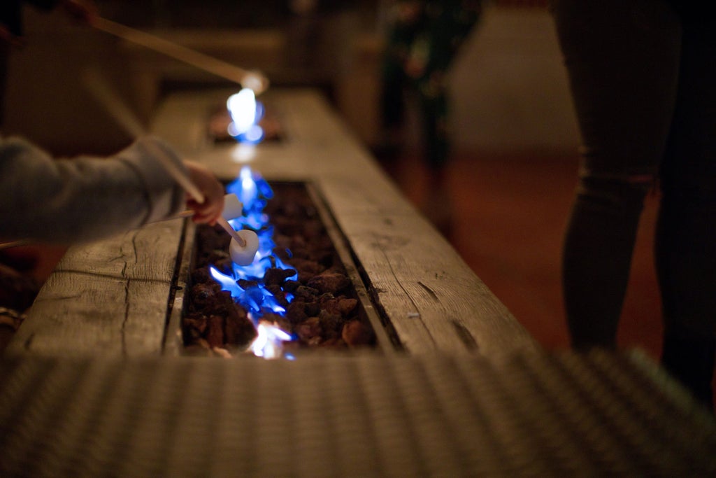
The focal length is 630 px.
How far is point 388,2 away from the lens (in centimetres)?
284

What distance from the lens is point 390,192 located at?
1435 millimetres

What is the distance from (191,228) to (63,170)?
19.0 inches

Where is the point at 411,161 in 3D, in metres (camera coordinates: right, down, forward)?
(0.29, -0.43, 3.46)

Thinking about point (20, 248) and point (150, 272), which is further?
point (20, 248)

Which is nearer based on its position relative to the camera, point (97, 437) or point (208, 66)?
point (97, 437)

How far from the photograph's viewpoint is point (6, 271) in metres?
1.18

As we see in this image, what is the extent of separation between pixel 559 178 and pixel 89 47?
2.62m

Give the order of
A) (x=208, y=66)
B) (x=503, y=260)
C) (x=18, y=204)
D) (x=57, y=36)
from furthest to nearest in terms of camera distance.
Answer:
(x=57, y=36), (x=208, y=66), (x=503, y=260), (x=18, y=204)

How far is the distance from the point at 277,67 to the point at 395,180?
3.22ft

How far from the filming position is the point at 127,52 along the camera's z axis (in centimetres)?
341

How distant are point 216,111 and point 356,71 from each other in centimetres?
138

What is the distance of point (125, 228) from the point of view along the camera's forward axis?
0.76m

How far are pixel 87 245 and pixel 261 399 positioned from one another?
58 cm

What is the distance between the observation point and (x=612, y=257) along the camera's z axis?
978 millimetres

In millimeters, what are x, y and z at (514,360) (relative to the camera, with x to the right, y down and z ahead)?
(160, 124, 641)

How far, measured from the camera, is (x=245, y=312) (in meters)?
0.91

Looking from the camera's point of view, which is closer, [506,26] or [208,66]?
[208,66]

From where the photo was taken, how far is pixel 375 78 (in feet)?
11.9

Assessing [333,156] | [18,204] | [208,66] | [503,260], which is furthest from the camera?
[208,66]

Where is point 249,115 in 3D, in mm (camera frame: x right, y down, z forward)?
(-347, -395, 2020)

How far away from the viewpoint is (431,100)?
236cm

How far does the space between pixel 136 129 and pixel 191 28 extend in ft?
10.2
